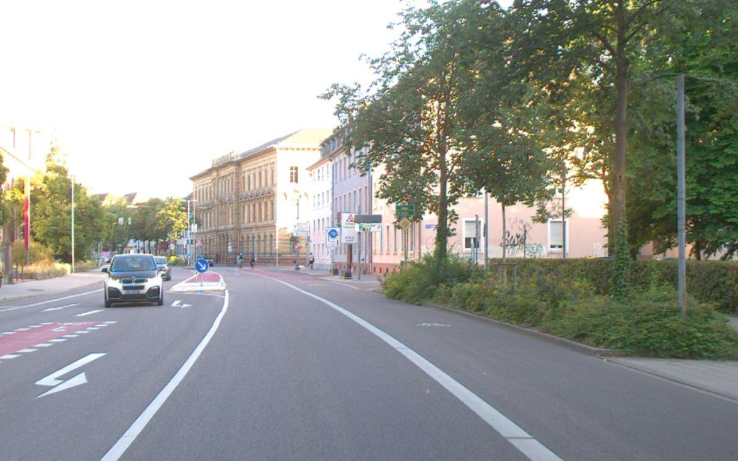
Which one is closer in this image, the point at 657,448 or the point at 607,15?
the point at 657,448

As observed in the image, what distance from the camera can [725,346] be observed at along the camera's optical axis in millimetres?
16311

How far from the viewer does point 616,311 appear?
1799 centimetres

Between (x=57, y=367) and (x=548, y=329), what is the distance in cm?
1013

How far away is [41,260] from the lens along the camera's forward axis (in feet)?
222

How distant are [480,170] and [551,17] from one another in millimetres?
9349

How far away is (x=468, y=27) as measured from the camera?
19052 millimetres

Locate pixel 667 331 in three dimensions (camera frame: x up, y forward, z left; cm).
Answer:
(-156, 1660, -482)

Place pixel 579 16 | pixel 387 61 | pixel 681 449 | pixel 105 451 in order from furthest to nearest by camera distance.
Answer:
pixel 387 61, pixel 579 16, pixel 681 449, pixel 105 451

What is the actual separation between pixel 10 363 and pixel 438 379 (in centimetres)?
627

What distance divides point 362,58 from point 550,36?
1758cm

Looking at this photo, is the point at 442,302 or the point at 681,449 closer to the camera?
the point at 681,449

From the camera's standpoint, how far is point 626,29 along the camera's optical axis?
2212 centimetres

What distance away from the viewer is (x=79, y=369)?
13.6 metres

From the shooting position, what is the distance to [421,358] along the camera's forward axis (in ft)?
50.6

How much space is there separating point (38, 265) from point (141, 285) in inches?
1553

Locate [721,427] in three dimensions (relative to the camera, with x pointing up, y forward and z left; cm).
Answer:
(-175, 953, -326)

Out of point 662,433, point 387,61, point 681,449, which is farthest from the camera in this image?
point 387,61

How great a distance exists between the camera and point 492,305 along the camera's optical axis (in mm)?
26042

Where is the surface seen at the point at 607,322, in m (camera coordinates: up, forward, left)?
(-1.53, 17.68, -4.10)

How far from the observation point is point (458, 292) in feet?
98.4

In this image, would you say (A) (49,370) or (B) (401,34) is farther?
(B) (401,34)

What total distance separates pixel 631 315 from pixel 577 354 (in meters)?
1.35
